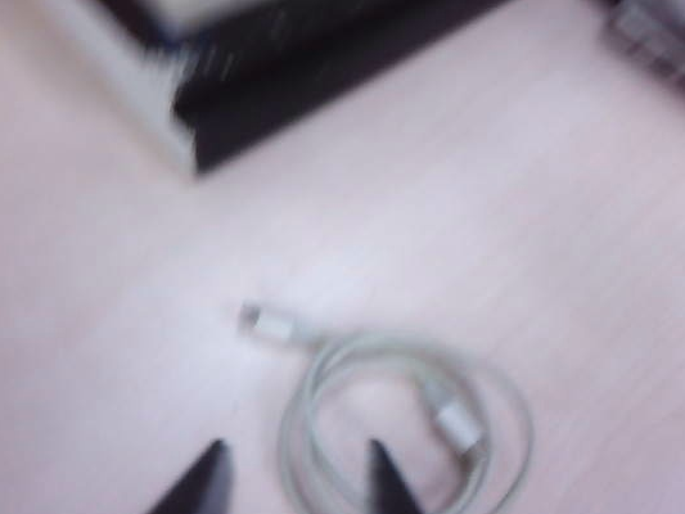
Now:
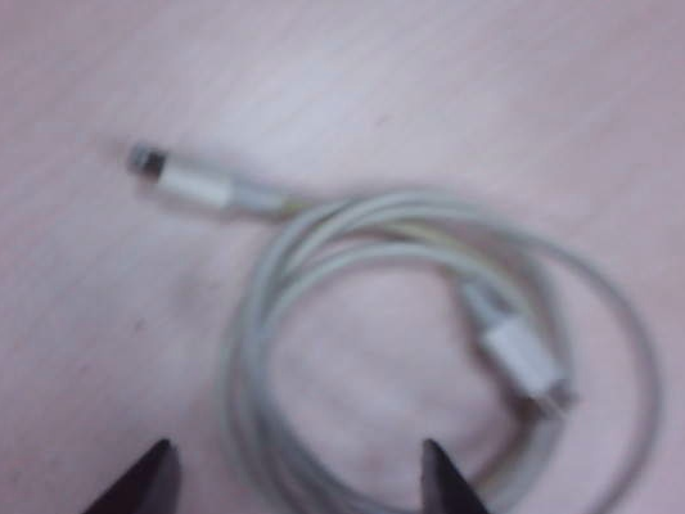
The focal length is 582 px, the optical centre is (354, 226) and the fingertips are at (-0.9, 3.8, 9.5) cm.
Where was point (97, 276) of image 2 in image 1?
[214, 383]
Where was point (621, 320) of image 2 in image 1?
[519, 407]
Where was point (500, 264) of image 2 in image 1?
[446, 373]
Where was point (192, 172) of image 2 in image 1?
[273, 317]
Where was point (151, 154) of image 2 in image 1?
[252, 309]
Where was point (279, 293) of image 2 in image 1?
[320, 384]
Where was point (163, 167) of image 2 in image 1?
[259, 316]
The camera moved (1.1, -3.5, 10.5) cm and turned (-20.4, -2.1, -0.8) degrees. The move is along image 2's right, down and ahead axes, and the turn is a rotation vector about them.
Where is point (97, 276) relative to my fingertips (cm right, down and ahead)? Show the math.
In image 1: (214, 383)
Lens distortion: small
With the camera's turn undone = (214, 383) rotated by (20.4, 2.1, 0.8) degrees = (240, 170)
Disparity in x = 240 − 97 = 143 px
Pixels from centre = 240 − 354 = -114 px
Depth = (focal length × move right − pixels from centre × move ahead) ÷ disparity = (582 × 1.1 − (-114) × 10.5) ÷ 143 = (640.2 − (-1197)) ÷ 143 = 1837.2 ÷ 143 = 12.8 cm
Right of the camera = (x − centre x) × depth ÷ focal length = (97 − 354) × 12.8 ÷ 582 = -5.7 cm
Down from the camera = (y − centre y) × depth ÷ focal length = (276 − 226) × 12.8 ÷ 582 = 1.1 cm
From the fingertips = (right, down, depth) − fingertips = (-5.7, 1.1, 12.8) − (-0.9, 3.8, 9.5) = (-4.8, -2.7, 3.3) cm
Between the fingers? no
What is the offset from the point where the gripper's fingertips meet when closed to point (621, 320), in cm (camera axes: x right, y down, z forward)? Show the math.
In image 1: (519, 407)
Lens distortion: small
With the camera's turn undone = (519, 407) rotated by (20.4, 2.1, 0.8) degrees = (533, 197)
Disparity in y = 197 − 320 = -123 px
Pixels from centre = 197 − 226 = -29 px
Depth = (focal length × move down − pixels from centre × move ahead) ÷ disparity = (582 × (-3.5) − (-29) × 10.5) ÷ (-123) = (-2037 − (-304.5)) ÷ (-123) = -1732.5 ÷ (-123) = 14.1 cm
Right of the camera = (x − centre x) × depth ÷ focal length = (621 − 354) × 14.1 ÷ 582 = 6.5 cm
Down from the camera = (y − centre y) × depth ÷ focal length = (320 − 226) × 14.1 ÷ 582 = 2.3 cm
From the fingertips = (right, down, depth) − fingertips = (6.5, 2.3, 14.1) − (-0.9, 3.8, 9.5) = (7.4, -1.5, 4.6) cm
Between the fingers? no
